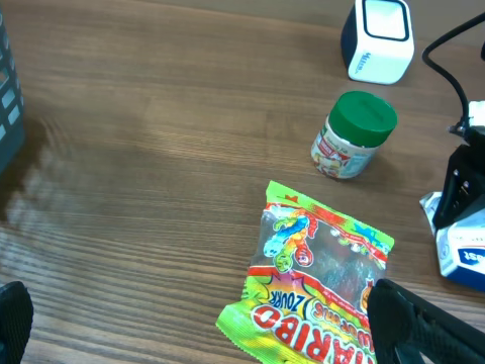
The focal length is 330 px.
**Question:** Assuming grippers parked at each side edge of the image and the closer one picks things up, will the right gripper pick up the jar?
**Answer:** yes

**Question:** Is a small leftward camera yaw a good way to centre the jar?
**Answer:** no

